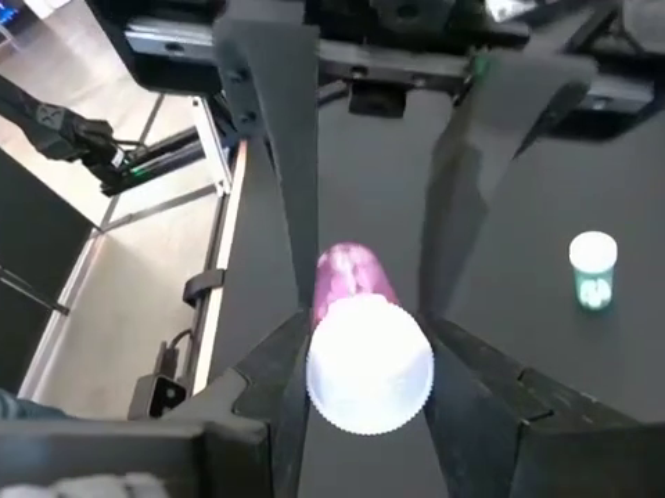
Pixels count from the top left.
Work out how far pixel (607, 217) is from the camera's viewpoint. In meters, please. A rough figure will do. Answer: 0.4 m
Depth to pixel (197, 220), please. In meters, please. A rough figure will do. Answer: 2.2 m
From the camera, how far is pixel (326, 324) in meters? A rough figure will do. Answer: 0.1 m
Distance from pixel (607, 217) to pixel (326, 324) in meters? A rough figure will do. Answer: 0.4 m
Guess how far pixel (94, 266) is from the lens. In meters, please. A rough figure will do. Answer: 2.4 m
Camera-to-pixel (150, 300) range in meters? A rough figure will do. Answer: 2.0 m
